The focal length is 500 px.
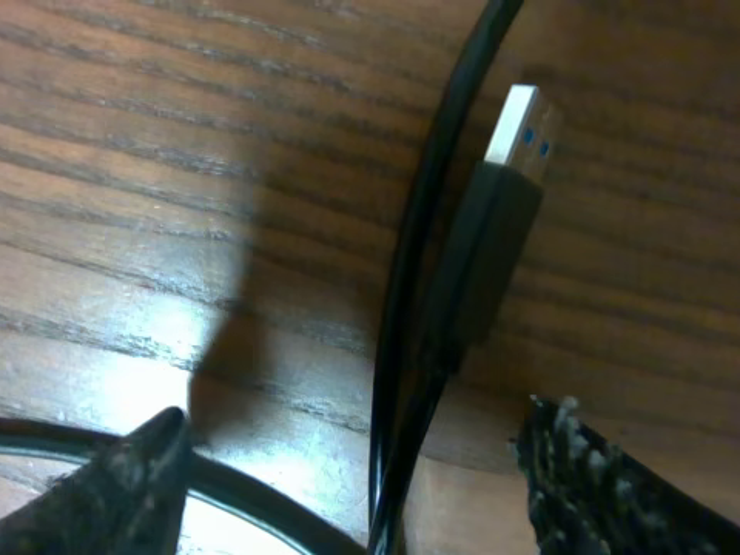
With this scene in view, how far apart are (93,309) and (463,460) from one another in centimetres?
7.8

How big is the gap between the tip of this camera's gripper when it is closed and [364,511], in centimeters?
1.7

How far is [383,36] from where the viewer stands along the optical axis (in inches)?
3.24

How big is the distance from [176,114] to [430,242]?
0.164 feet

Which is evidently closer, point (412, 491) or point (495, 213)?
point (495, 213)

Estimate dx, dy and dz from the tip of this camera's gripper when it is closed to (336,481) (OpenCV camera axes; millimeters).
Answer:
(-2, 7, 7)

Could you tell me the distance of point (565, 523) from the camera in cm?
8.4

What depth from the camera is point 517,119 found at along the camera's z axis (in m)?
0.079

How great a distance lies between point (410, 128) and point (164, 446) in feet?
0.221

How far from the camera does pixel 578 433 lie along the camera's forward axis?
8.0cm

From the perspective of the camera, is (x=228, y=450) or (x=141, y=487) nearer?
(x=141, y=487)

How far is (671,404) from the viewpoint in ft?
0.320

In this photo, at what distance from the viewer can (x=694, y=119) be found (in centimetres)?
8.5

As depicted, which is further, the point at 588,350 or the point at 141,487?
the point at 588,350

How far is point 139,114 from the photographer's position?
8.5 centimetres

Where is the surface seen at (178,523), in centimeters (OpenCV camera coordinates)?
(-3.5, 4.4, 8.8)

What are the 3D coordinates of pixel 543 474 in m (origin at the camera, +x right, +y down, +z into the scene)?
(0.030, 0.034, 0.088)

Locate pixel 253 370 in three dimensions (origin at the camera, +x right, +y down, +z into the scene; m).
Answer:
(-0.023, 0.018, 0.096)

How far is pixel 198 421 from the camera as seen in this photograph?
0.326 feet

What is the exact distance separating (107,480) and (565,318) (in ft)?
0.259

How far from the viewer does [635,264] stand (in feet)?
0.298

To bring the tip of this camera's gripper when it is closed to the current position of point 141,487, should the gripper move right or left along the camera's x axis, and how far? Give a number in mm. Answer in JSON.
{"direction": "left", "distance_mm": 29}

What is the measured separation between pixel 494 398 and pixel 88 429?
3.23 inches
